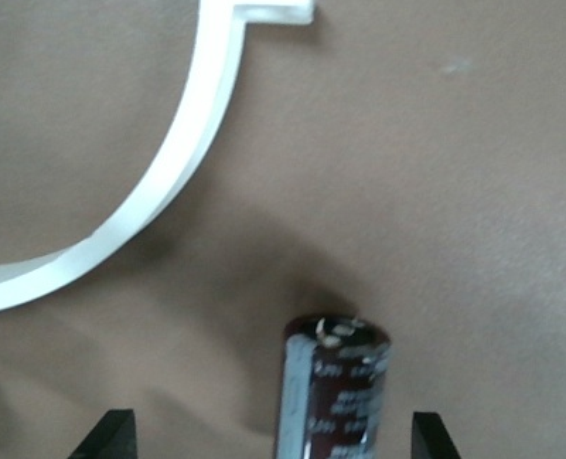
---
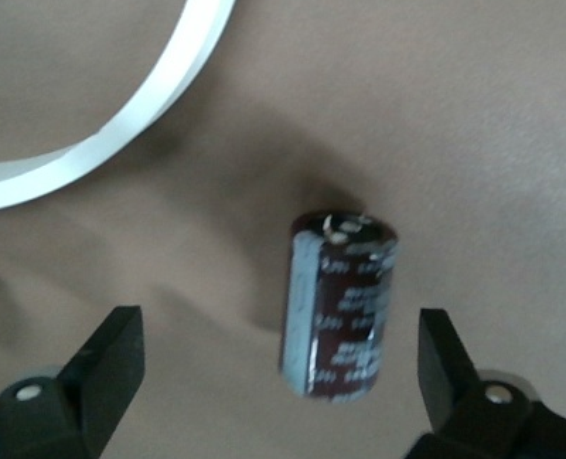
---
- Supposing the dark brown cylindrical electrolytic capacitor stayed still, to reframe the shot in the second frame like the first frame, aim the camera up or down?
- up
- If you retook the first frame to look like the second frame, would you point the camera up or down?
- down
